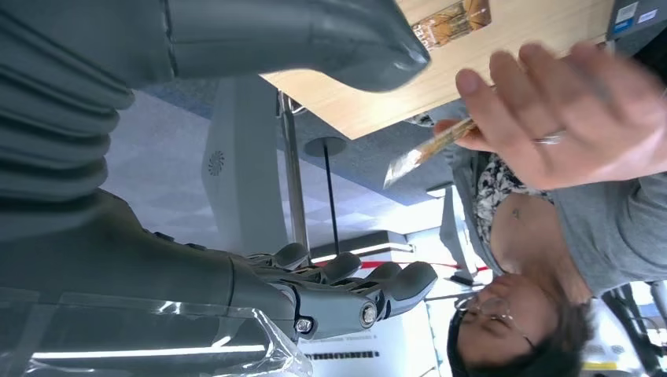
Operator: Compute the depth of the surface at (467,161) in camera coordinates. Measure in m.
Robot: 0.855m
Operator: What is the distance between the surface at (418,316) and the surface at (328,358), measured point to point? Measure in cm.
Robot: 156.5cm
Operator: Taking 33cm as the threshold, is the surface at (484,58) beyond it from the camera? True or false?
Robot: True
